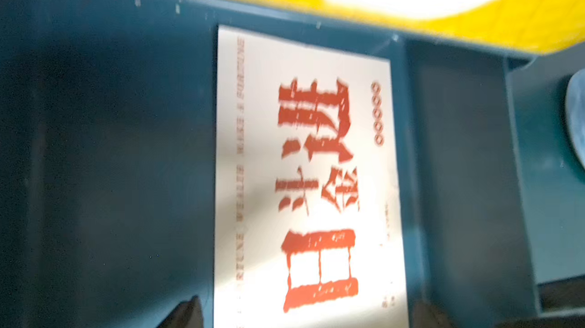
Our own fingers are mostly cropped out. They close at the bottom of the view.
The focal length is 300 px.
Give the fingertip-relative position of the bold-character postcard near (311, 192), gripper frame. In cm, please. Round it. Don't use digits. right: zero centimetres, up: zero centimetres, forward: six centimetres
